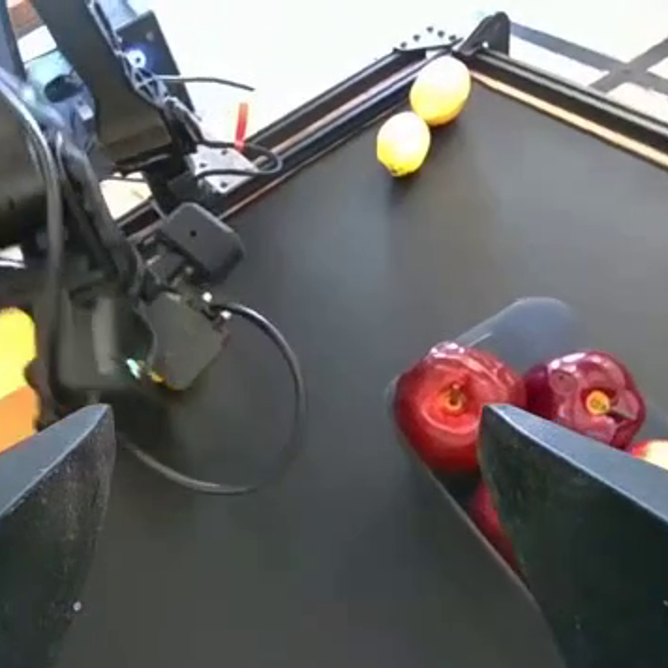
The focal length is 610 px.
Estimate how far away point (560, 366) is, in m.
0.357
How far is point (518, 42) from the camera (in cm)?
218.7
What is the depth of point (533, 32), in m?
2.191
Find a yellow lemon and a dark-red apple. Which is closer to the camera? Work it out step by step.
Yellow lemon: at (404, 137), depth: about 60.9 cm
Dark-red apple: at (458, 381), depth: about 34.3 cm
Depths: 34.3 < 60.9
Closer: dark-red apple
